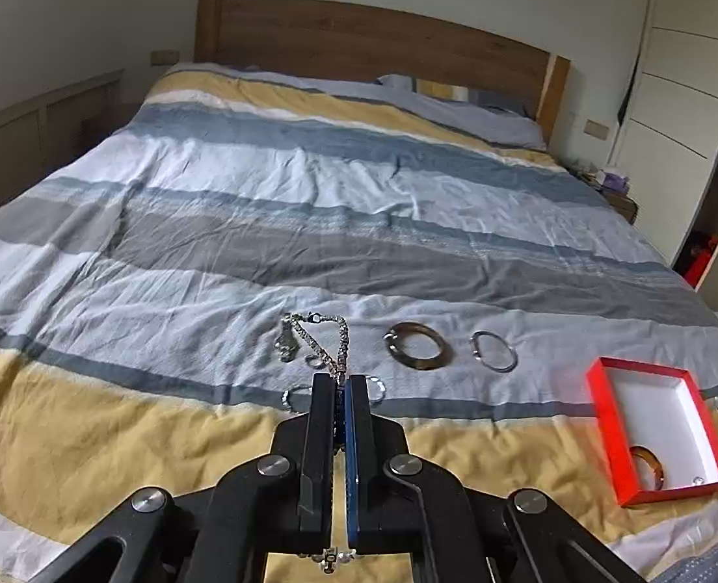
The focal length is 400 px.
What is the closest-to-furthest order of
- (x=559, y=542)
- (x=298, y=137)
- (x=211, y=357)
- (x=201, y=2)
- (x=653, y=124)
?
(x=559, y=542) < (x=211, y=357) < (x=298, y=137) < (x=201, y=2) < (x=653, y=124)

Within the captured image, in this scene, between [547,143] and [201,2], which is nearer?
[201,2]

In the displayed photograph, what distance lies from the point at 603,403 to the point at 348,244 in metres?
0.457

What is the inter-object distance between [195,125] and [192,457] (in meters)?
1.083

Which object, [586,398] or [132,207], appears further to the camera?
[132,207]

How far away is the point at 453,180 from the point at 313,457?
3.481 ft

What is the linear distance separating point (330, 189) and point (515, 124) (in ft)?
3.982

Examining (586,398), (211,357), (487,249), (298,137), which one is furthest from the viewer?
(298,137)

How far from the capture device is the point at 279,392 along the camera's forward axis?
1.300ft

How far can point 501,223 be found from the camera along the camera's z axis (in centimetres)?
87.4

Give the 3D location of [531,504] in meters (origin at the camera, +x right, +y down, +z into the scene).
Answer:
(0.035, 0.043, 0.068)

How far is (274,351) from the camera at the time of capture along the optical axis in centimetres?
43.9

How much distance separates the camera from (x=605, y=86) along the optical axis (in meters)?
1.730

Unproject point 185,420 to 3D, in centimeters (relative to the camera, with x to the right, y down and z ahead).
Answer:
(-16.4, 12.4, 34.3)

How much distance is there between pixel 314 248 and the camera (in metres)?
0.628

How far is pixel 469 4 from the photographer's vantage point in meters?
1.528

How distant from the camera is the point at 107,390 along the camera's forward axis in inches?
13.43

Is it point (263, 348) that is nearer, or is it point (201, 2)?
point (263, 348)

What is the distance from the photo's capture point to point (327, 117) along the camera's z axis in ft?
4.440

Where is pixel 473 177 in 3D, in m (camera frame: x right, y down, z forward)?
(0.343, -0.336, 1.123)

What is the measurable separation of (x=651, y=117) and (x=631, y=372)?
1.936 meters

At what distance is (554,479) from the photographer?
35.2 centimetres

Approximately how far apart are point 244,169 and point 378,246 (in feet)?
1.313
